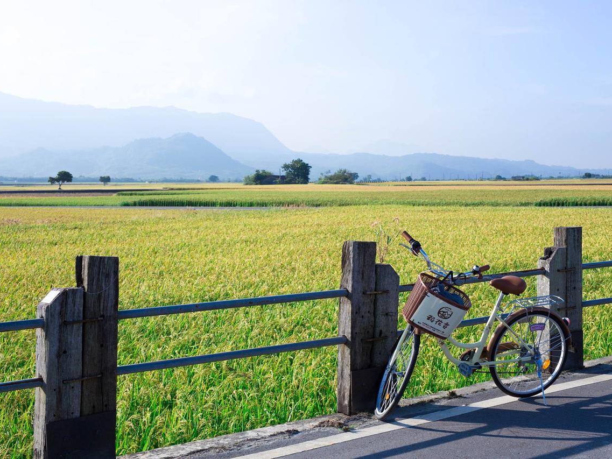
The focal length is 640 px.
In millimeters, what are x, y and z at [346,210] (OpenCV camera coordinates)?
(2703, -1278, 41947)

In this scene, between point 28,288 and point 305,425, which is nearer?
point 305,425

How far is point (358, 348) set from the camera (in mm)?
4968

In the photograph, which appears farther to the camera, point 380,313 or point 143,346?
point 143,346

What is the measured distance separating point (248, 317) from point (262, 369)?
8.30 feet

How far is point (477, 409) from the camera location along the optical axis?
16.6 feet

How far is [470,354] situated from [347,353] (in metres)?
1.02

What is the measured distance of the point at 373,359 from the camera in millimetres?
5059

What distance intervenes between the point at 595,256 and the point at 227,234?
12331mm

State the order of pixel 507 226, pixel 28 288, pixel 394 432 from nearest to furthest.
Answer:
pixel 394 432, pixel 28 288, pixel 507 226

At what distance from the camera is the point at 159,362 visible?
4.34m

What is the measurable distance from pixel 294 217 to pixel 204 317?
25.6m

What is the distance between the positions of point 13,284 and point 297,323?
21.1 feet

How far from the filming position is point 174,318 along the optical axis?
879cm

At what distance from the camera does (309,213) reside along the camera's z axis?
126 feet

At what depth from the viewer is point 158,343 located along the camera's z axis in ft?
24.2

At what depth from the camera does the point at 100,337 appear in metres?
3.98

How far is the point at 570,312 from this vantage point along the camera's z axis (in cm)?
618

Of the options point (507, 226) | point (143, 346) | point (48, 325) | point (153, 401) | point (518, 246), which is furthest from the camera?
point (507, 226)

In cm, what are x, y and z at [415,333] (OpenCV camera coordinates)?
(82, 78, 474)

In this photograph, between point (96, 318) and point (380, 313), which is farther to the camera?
point (380, 313)

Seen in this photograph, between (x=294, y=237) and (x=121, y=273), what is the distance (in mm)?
8765

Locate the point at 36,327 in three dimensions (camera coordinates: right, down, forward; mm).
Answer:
(-1578, 575, 3770)
